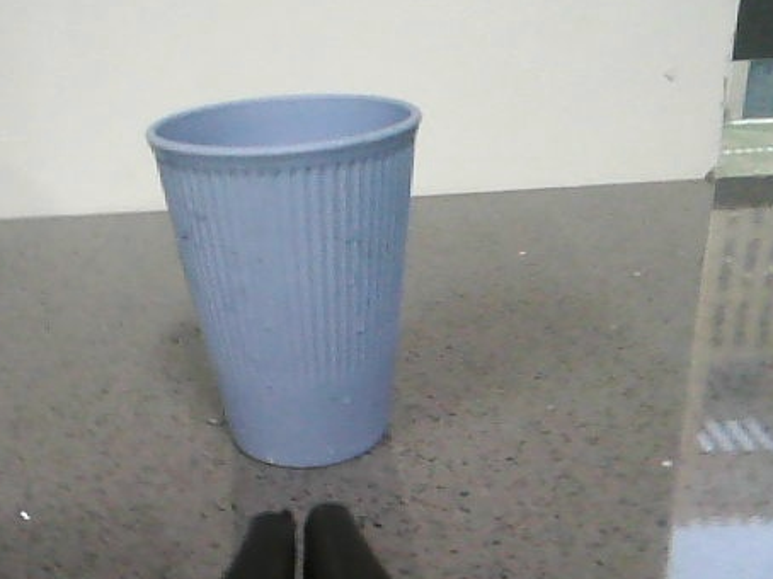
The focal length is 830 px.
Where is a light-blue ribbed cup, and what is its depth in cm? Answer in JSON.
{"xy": [286, 189], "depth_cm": 22.0}
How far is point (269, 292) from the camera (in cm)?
23.6
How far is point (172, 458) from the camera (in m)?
0.284
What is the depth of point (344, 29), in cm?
51.9
